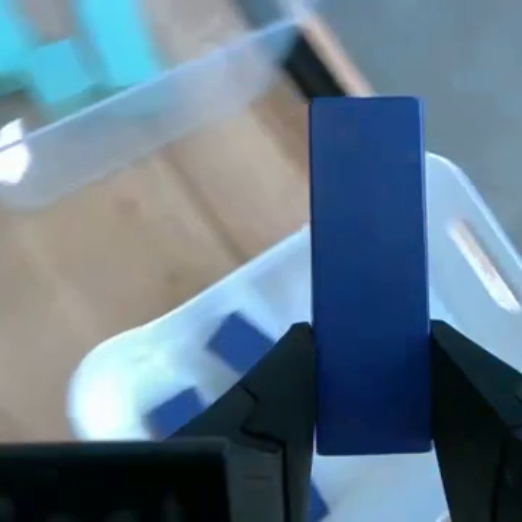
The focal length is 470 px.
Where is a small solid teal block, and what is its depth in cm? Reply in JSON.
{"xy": [121, 52], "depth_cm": 23.7}
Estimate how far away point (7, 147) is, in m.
0.177
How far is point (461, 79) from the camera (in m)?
1.366
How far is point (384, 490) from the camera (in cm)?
26.6
